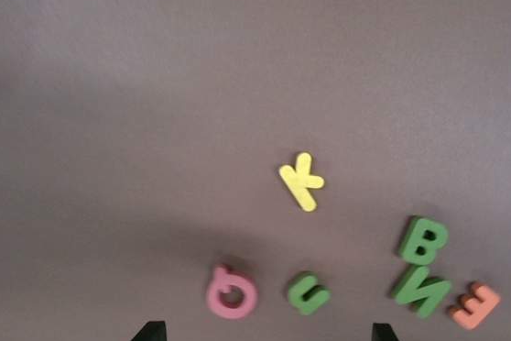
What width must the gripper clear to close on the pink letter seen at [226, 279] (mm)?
Probably around 35 millimetres.
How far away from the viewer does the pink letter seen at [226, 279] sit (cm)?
That's 23.5 centimetres.
